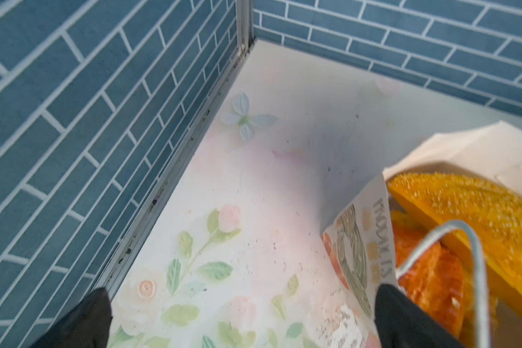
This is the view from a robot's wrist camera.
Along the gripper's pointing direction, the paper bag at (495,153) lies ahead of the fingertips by thirteen centimetres.
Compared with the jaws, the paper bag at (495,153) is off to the right.
